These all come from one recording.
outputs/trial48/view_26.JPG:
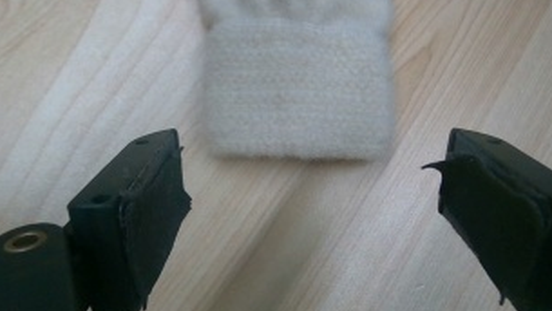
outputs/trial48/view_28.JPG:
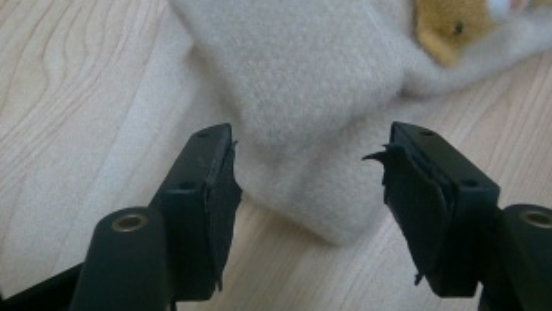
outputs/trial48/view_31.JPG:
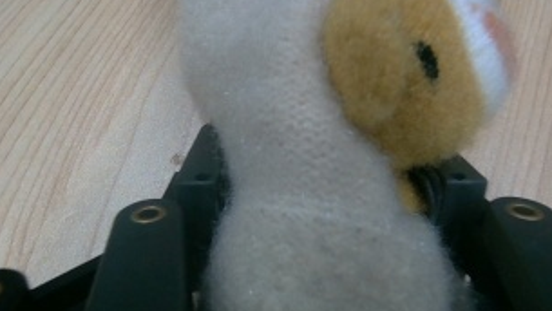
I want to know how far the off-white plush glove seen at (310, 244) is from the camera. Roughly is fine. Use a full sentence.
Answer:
The off-white plush glove seen at (310, 244) sits 64 mm from the camera.
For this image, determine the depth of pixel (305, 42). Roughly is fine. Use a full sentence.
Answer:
Along the camera's viewing axis, pixel (305, 42) is 75 mm out.
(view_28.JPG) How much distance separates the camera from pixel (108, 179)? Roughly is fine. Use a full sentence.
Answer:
The camera is separated from pixel (108, 179) by 142 mm.
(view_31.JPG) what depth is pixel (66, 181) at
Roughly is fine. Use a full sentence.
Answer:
In camera coordinates, pixel (66, 181) has a depth of 114 mm.
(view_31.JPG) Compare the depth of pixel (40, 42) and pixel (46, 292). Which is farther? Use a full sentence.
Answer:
Given pixel (40, 42) and pixel (46, 292), the farther one from the lens is pixel (40, 42).
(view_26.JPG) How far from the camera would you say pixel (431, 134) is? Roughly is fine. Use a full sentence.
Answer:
Pixel (431, 134) sits 171 mm from the camera.
